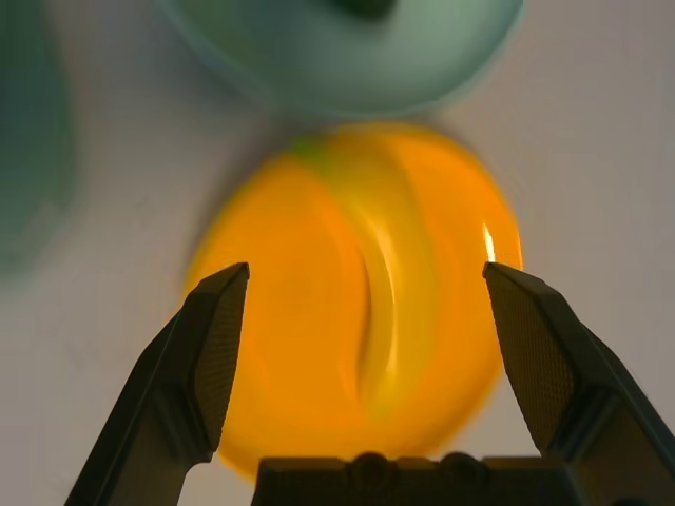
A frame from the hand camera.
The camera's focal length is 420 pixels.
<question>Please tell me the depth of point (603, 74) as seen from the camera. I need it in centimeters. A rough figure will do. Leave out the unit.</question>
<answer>25</answer>
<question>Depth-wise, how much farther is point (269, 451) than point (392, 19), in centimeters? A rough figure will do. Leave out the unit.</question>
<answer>3</answer>
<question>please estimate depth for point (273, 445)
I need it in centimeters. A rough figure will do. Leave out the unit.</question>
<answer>22</answer>
